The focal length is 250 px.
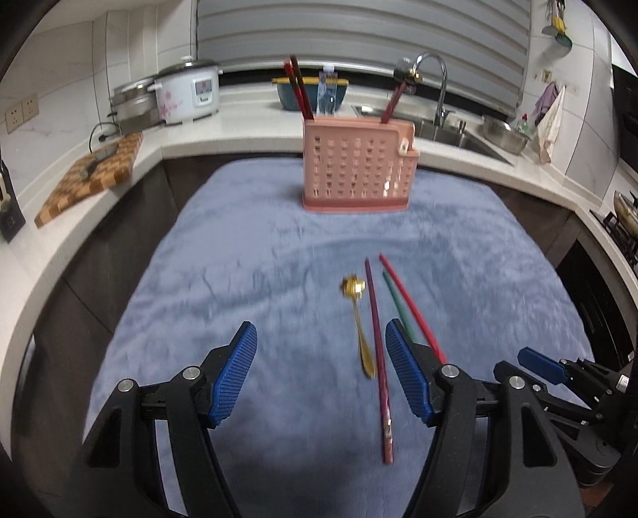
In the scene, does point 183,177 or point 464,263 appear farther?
point 183,177

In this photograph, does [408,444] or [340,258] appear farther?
[340,258]

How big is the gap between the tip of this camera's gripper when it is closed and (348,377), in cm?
10.8

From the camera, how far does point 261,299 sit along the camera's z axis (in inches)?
10.28

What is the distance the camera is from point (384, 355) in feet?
0.727

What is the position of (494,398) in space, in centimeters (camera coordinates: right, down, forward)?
(6.3, 5.0, 6.0)

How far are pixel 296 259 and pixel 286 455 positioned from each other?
0.224 meters

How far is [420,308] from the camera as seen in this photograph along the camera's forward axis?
0.856ft

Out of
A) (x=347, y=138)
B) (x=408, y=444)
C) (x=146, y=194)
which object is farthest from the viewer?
(x=146, y=194)

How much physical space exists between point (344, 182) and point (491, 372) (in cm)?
32.6

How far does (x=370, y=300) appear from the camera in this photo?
268 millimetres

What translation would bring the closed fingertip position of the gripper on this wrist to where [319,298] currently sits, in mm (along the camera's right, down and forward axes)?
(1, 9, 137)

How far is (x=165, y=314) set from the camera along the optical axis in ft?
0.770

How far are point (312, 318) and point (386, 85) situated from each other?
1.179 meters

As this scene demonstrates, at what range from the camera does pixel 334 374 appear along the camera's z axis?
0.678ft

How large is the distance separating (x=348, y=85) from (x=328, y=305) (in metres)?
1.114

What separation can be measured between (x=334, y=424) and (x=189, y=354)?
150 millimetres

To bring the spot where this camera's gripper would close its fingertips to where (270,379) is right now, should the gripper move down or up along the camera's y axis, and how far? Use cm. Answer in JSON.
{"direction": "down", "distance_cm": 7.3}

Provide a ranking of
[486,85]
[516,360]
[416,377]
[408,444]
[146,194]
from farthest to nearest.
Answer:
[486,85], [146,194], [516,360], [408,444], [416,377]

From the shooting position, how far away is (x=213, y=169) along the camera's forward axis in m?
0.583

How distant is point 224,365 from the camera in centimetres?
8.0

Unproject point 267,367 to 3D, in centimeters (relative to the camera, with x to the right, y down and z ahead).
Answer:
(-4.8, 10.0, 20.6)

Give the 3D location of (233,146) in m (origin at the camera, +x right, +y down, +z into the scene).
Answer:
(-0.212, -0.277, 0.535)

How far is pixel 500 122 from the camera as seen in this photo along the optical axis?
850 millimetres

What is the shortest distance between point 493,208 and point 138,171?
835 mm

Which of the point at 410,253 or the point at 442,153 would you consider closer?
the point at 410,253

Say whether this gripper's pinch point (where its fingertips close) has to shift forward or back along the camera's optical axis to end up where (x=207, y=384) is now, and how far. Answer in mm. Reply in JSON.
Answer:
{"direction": "back", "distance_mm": 61}
